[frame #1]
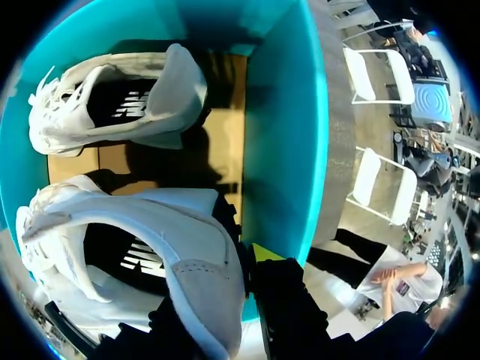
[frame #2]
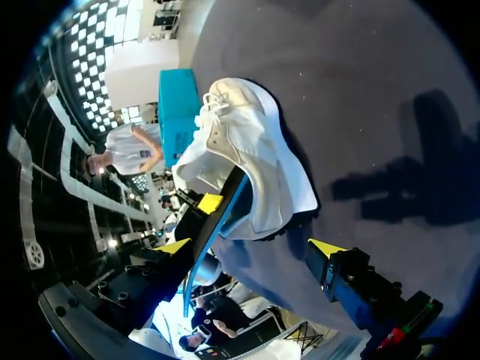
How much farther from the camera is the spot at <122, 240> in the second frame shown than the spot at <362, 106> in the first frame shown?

150.7 inches

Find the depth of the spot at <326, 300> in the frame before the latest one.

79.2 inches

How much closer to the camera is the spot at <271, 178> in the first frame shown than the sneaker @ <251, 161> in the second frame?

1.2 inches

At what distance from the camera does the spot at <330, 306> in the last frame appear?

7.8 inches

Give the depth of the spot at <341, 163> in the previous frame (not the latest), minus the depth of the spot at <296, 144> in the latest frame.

2.7 inches

